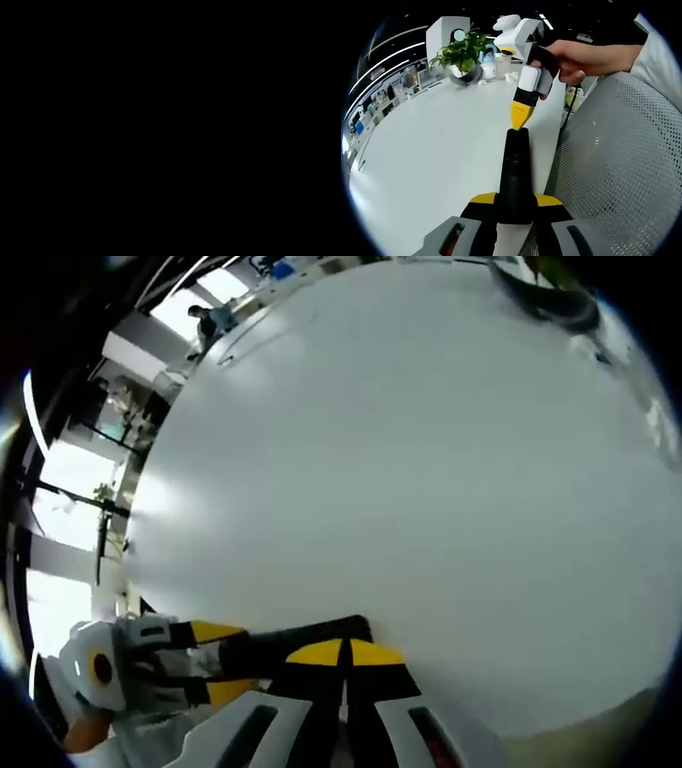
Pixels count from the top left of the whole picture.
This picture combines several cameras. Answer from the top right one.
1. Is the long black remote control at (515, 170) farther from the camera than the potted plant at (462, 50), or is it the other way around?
potted plant
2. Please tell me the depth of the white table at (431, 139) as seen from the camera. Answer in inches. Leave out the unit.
7.8
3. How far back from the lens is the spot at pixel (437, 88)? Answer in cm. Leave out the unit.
54.8
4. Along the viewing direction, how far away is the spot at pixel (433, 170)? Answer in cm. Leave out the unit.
14.2
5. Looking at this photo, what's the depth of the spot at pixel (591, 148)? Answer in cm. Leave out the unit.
12.7
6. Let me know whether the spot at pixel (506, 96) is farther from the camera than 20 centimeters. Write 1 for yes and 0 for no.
1
